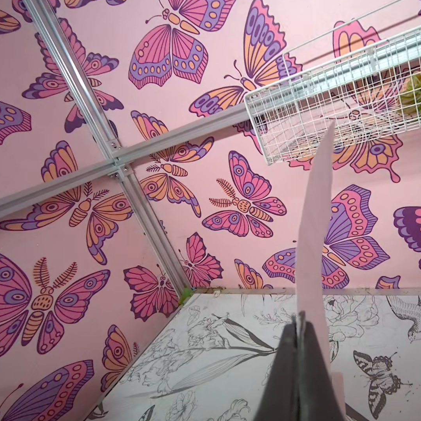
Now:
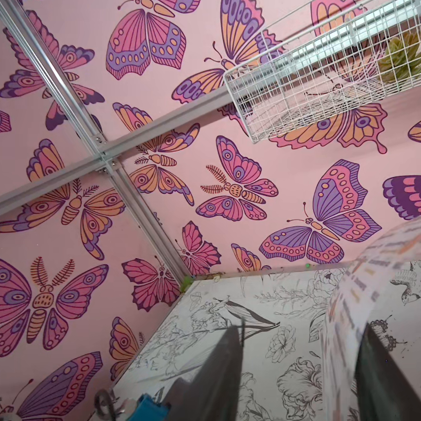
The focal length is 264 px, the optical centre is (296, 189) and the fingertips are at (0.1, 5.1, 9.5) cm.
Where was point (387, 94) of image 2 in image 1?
[408, 128]
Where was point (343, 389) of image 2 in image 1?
out of view
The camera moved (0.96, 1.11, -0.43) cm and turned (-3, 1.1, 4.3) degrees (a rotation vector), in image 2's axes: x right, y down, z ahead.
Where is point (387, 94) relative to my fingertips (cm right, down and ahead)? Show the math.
Match in image 1: (408, 128)
Lens distortion: small, but non-square pixels can throw off triangulation
Depth: about 28.0 cm
Right of the camera: about 9.7 cm
Down from the camera: about -9.3 cm
From the fingertips = (right, down, depth) - fingertips = (9.7, -9.3, 28.0) - (0.1, 5.1, 9.5) = (9.6, -14.4, 18.5) cm
Would the fingertips close on that exact spot? no
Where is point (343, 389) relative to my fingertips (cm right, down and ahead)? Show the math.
Match in image 1: out of view, so can't triangulate
Depth: about 7.7 cm
Right of the camera: about 1.4 cm
Down from the camera: about 5.4 cm
From the fingertips = (right, down, depth) - fingertips = (1.4, 5.4, 7.7) - (0.1, 5.1, 9.5) = (1.3, 0.3, -1.8) cm
Would the fingertips close on that exact spot? yes
